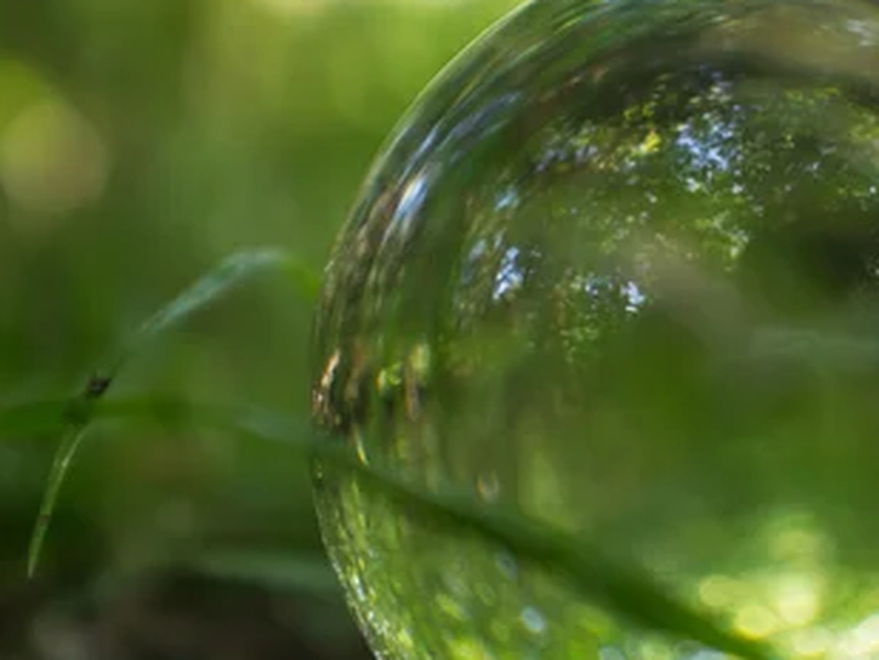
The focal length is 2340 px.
- What is the distance between the green grass blade at pixel (x=140, y=339) and the glass sphere at pixel (x=723, y=359), measured point to point (centimeters)? Return JSON.
- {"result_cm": 4.8}
- Range to the glass sphere at pixel (x=723, y=359) (centimeters)? Return JSON.
- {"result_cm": 19.6}
